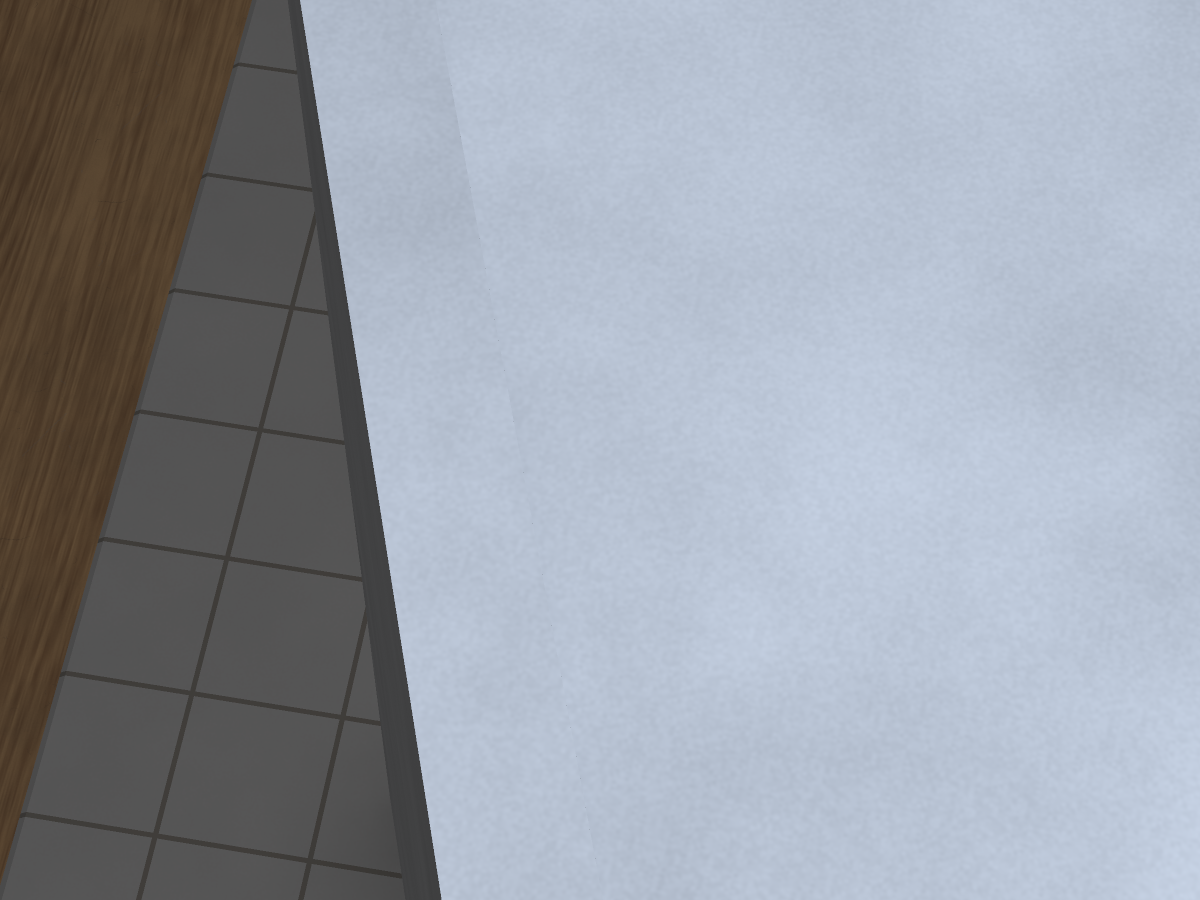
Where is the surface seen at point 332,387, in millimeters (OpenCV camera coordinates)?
(-78, -18, 829)

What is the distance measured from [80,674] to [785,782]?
0.51 metres

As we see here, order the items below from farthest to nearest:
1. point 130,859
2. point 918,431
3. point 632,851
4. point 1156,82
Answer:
point 130,859 > point 1156,82 > point 918,431 > point 632,851

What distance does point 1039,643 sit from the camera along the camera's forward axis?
0.31 metres

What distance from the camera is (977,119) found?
344mm

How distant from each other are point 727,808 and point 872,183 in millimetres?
82

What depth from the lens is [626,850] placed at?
298 mm

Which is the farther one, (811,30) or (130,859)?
(130,859)

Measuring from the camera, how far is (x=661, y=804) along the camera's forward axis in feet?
0.98

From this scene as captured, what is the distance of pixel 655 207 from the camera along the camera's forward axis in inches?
13.27

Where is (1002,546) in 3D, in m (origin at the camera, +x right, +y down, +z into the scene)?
(0.045, 0.011, 0.316)

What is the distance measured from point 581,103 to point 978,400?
61mm

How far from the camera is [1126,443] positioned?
1.058 ft

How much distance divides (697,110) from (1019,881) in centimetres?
10.4

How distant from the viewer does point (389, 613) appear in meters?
0.35

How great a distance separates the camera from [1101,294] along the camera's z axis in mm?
332

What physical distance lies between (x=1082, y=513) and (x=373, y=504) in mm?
90

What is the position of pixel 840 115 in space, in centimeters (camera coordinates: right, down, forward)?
(2.9, -4.1, 34.4)

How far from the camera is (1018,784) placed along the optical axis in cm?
30.2

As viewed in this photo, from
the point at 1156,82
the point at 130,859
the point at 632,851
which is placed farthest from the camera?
the point at 130,859

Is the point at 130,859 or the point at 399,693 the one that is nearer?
the point at 399,693

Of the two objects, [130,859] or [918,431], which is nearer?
[918,431]

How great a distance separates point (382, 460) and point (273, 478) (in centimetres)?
50.0
